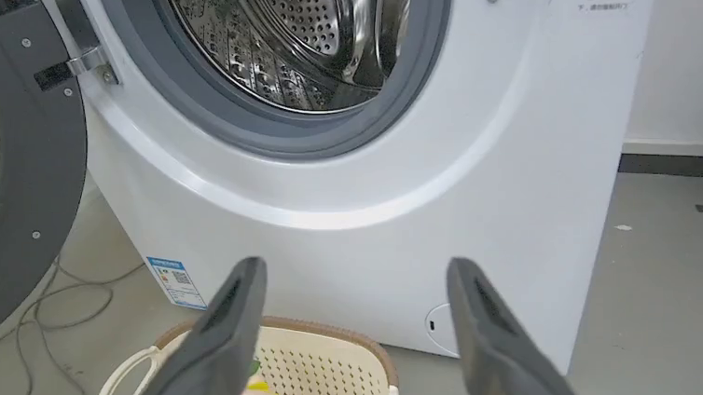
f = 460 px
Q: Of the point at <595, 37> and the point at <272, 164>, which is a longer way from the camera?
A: The point at <272, 164>, by depth.
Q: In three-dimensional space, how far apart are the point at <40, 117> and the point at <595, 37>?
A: approx 49.2 centimetres
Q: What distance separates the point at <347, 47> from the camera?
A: It's roughly 81.3 centimetres from the lens.
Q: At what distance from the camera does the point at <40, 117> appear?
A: Roughly 45.4 centimetres.
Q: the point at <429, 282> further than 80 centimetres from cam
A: no
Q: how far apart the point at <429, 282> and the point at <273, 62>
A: It's about 47.0 centimetres.
